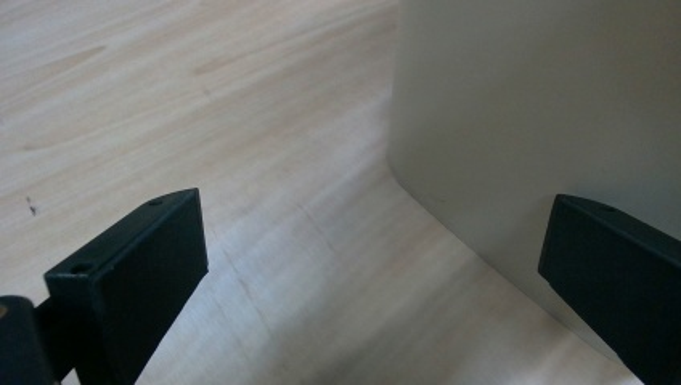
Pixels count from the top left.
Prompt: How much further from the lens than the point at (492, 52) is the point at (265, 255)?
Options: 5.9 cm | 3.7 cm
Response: 5.9 cm

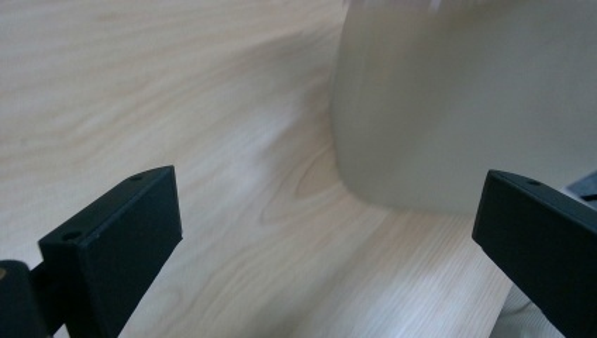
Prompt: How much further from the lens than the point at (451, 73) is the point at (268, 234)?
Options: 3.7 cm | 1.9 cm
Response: 3.7 cm

